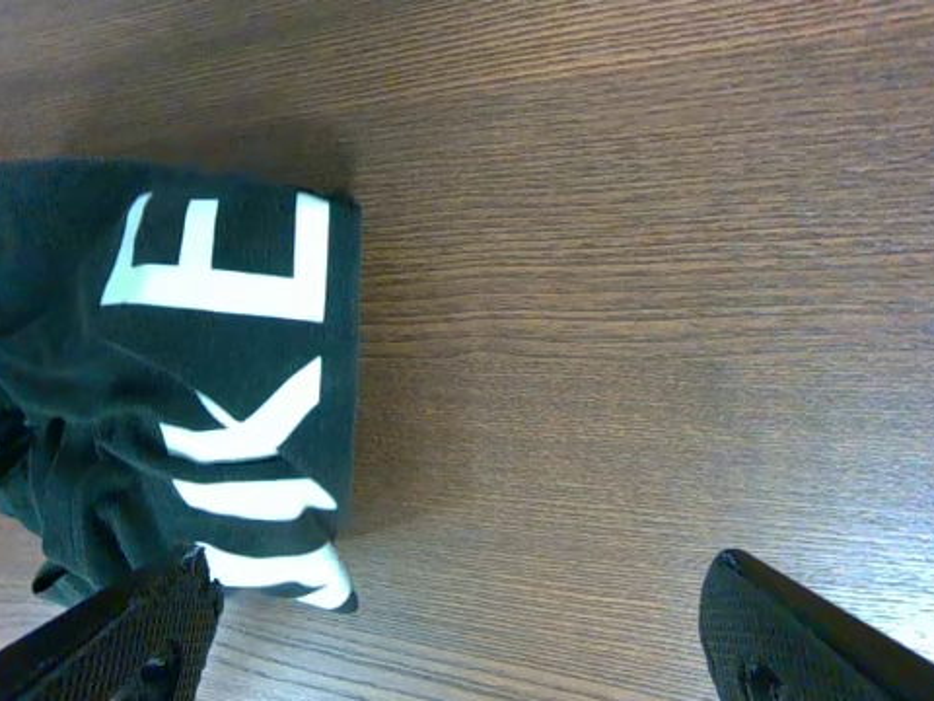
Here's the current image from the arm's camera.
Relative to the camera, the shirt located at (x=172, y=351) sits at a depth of 219 mm.
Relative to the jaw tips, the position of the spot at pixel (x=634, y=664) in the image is lower.
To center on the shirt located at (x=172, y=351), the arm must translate left.
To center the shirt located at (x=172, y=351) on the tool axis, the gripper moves 100 mm left and 21 mm down.
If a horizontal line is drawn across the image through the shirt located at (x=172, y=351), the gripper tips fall below it.
